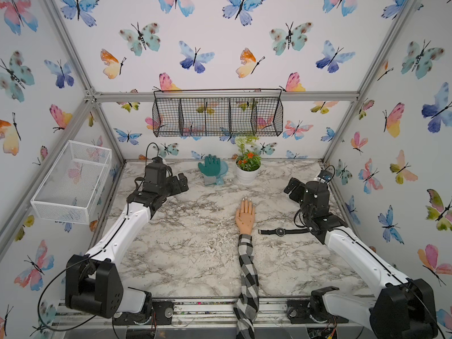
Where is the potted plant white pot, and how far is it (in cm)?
(248, 164), 102.6 cm
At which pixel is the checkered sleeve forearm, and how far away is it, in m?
(246, 306), 0.707 m
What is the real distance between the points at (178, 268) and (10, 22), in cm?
94.7
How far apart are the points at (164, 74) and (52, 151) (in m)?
0.517
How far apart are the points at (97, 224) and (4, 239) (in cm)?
52.4
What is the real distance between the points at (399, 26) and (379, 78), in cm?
17.6
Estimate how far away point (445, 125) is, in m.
0.614
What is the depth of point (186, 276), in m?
0.839
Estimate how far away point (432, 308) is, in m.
0.407
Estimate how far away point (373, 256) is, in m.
0.486
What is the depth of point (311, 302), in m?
0.683
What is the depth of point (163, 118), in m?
1.011
